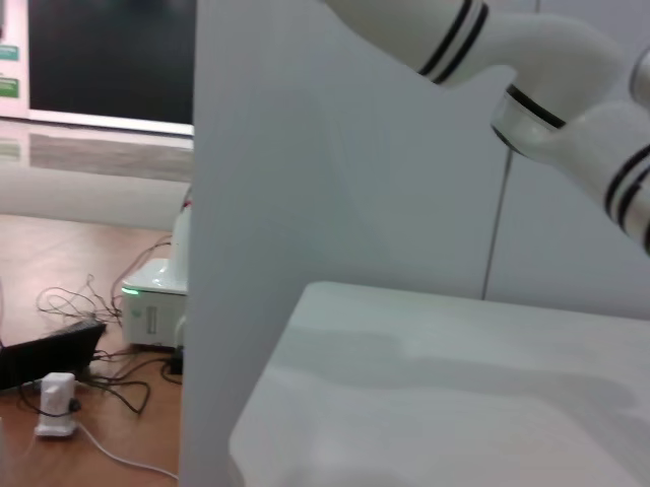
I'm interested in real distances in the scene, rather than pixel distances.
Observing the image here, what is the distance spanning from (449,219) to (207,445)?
44.5 centimetres

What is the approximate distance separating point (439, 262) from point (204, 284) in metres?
0.299

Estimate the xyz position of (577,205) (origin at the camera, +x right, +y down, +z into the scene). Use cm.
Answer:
(28.3, -4.6, 71.4)

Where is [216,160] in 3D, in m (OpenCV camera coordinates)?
(-0.139, -0.102, 0.744)

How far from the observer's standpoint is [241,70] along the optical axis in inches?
28.05

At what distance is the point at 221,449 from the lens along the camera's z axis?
838 millimetres

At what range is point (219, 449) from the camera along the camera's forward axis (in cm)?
83.8

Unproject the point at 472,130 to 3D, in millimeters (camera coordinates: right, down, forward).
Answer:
(160, -131, 703)

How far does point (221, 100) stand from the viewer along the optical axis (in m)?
0.722

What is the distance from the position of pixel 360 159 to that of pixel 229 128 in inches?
6.29

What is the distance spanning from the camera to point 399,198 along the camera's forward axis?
2.410 feet

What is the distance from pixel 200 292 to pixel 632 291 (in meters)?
0.529

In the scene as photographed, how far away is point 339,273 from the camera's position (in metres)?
0.764

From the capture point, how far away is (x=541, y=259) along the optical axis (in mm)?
729

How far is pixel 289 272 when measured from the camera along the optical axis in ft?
2.533

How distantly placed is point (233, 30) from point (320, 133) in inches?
5.94

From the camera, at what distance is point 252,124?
726 millimetres

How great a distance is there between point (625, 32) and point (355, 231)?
365 millimetres
